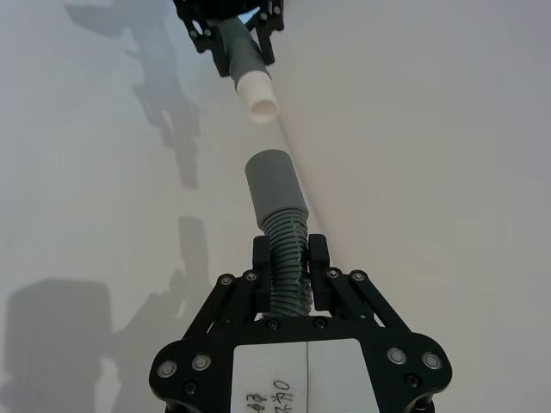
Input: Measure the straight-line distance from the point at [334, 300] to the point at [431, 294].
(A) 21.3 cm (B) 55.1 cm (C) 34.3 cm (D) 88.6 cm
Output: (C)
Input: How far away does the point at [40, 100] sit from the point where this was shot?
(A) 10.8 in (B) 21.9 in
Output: (A)
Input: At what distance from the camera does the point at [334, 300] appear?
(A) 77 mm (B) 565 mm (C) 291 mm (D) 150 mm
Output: (D)
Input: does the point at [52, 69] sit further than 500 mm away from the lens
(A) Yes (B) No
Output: (B)
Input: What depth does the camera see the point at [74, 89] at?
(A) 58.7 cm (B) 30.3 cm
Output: (B)
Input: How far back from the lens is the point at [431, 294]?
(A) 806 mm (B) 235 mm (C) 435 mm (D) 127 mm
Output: (C)
